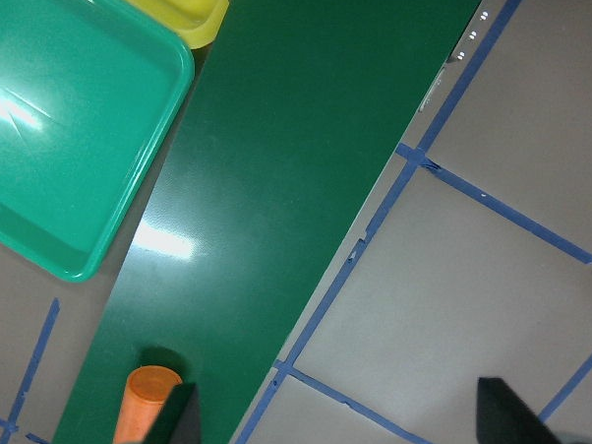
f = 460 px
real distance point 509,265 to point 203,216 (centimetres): 27.7
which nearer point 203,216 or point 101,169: point 203,216
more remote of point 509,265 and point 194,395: point 509,265
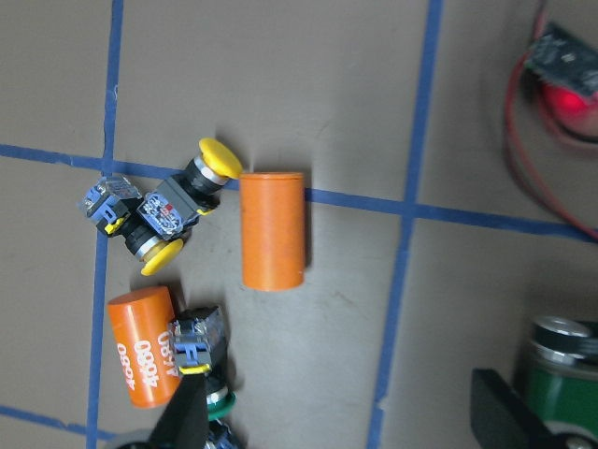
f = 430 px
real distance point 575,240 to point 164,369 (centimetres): 31.4
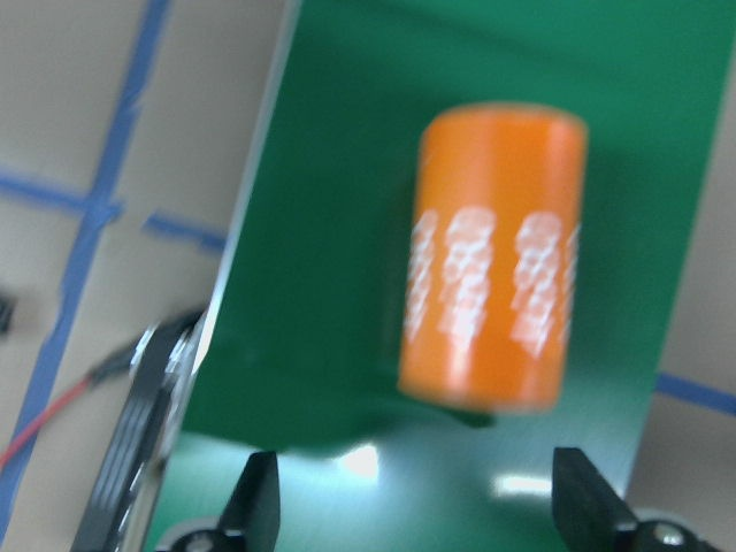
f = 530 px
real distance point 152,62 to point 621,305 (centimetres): 21.9
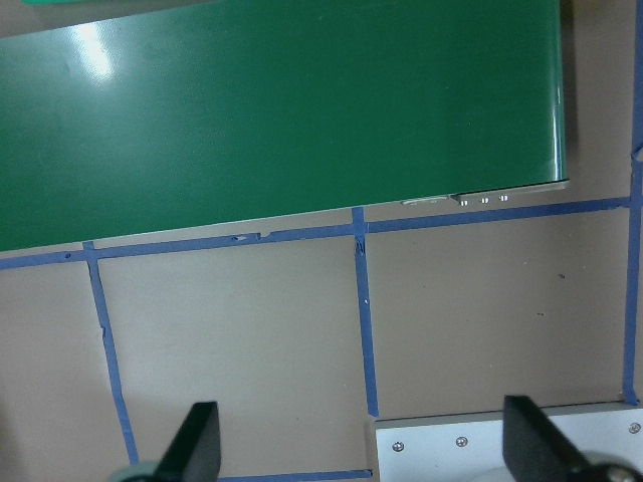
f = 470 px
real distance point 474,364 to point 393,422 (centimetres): 9.6
